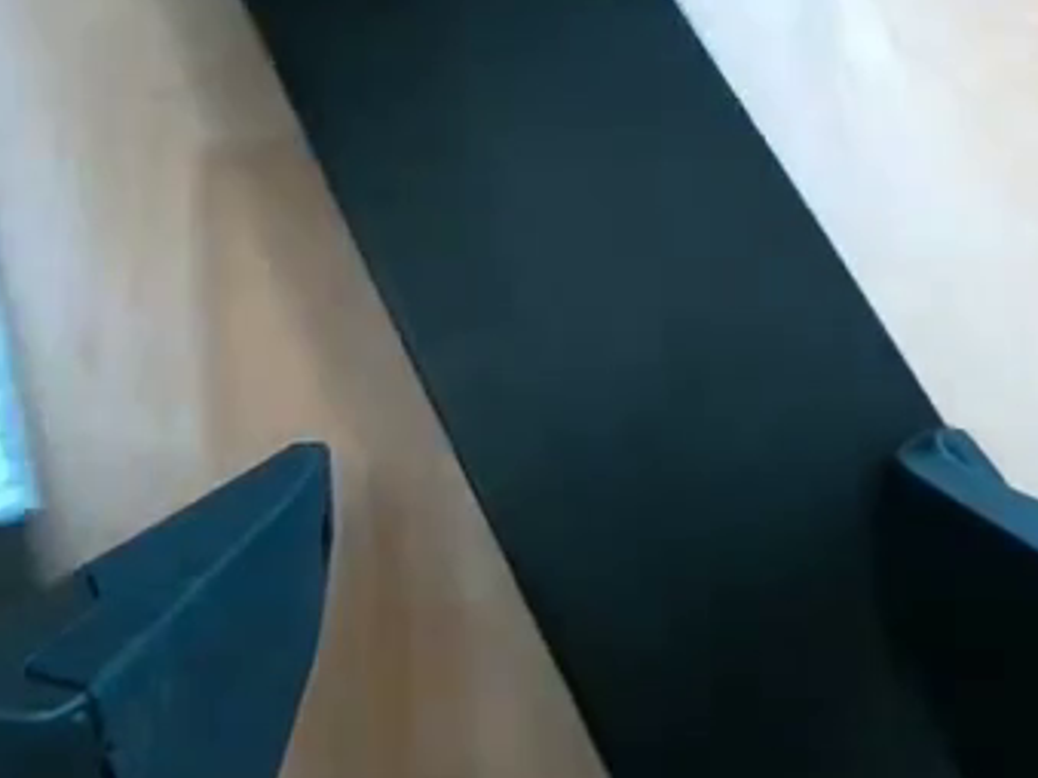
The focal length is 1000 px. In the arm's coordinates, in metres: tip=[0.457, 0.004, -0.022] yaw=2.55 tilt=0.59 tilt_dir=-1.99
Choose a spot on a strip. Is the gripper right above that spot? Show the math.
Strip: at (577, 292)
Where the gripper would land: (614, 493)
Error right in the image ≈ -0.003 m
Error up in the image ≈ 0.019 m
Image right, in the arm's axes = (cos(yaw), sin(yaw)) = (cos(2.55), sin(2.55)) = (-0.830, 0.558)
Image up, in the arm's axes = (-sin(yaw), cos(yaw)) = (-0.558, -0.830)
Move = error right × image right + error up × image up = -0.003 × (-0.830, 0.558) + 0.019 × (-0.558, -0.830) = (-0.008, -0.017) m
New position = tip + move = (0.457, 0.004) + (-0.008, -0.017) = (0.449, -0.013) m
Length of the move = √((-0.008)² + (-0.017)²) = 0.019 m
Lined up (within 0.02 m)? 0.019 < 0.02, so yes
